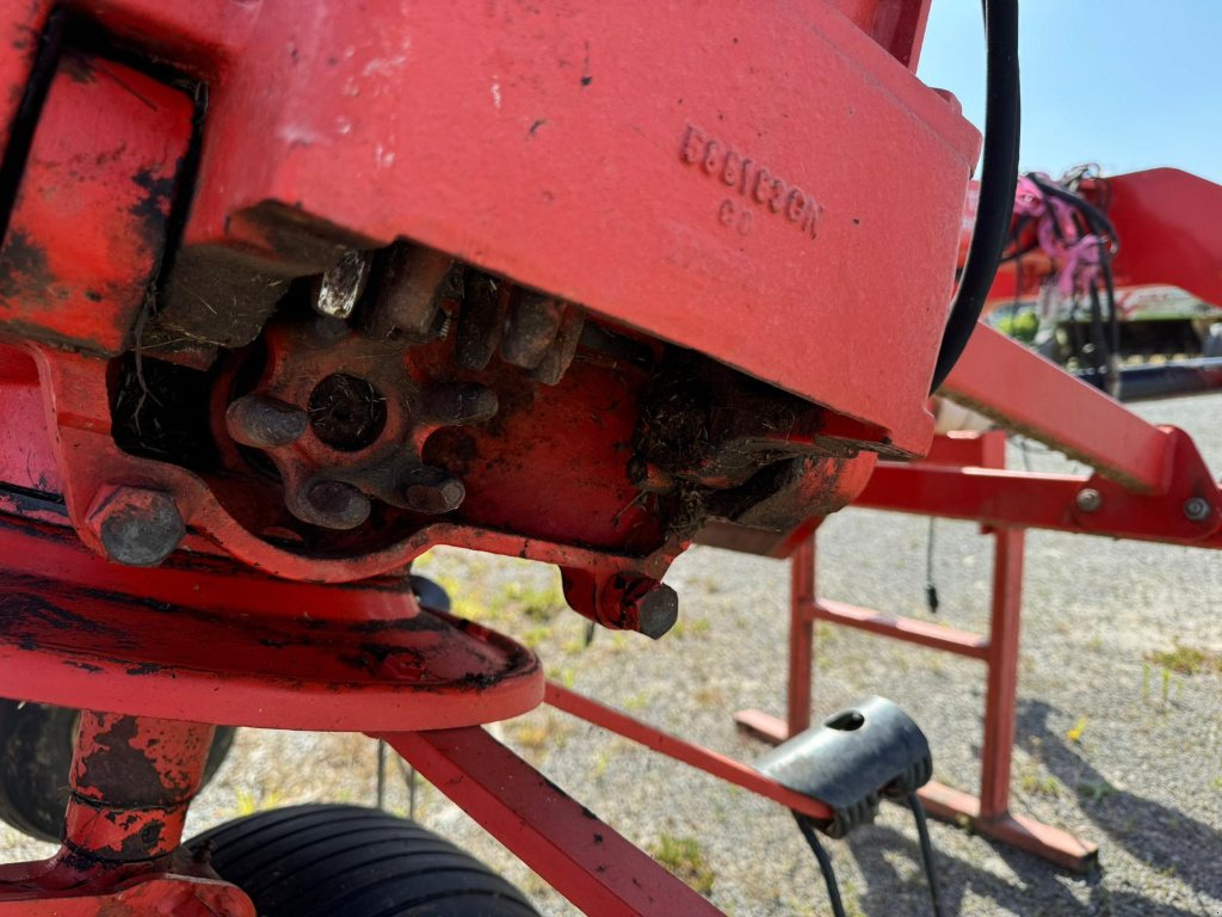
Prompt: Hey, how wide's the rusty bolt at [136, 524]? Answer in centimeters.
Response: 2.3 cm.

